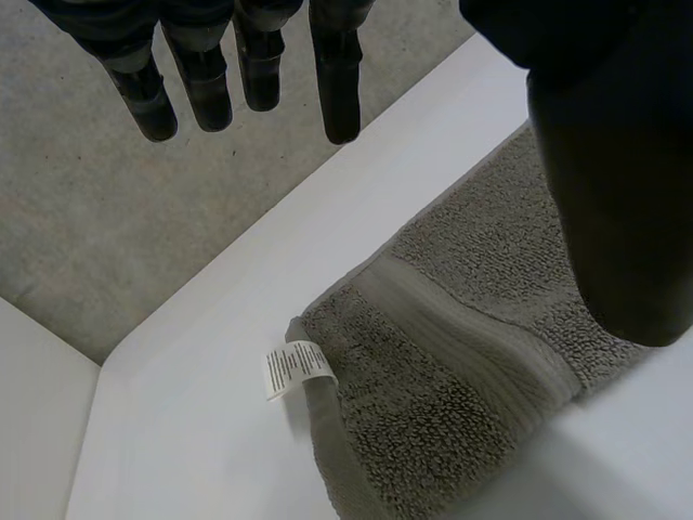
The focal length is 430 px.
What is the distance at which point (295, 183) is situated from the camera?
67.1 centimetres

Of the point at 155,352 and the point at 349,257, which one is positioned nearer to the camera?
the point at 349,257

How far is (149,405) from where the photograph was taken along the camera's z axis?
42.4cm

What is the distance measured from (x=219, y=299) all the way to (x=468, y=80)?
43.0 centimetres

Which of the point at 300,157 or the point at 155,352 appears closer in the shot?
the point at 155,352

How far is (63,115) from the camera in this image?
0.53 meters

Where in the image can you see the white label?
(293, 366)

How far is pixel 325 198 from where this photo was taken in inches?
21.85

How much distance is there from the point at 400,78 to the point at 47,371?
2.133 ft

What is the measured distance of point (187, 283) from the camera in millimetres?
640

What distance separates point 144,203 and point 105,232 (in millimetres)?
66

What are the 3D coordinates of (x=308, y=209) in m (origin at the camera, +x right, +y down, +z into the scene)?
(-0.052, -0.072, 0.566)

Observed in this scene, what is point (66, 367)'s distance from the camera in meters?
0.54

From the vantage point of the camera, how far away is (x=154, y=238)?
0.61 m

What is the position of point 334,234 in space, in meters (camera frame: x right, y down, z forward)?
(-0.015, -0.031, 0.459)

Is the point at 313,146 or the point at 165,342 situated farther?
the point at 313,146

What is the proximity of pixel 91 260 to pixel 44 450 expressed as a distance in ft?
0.86

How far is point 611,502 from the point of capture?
163 mm
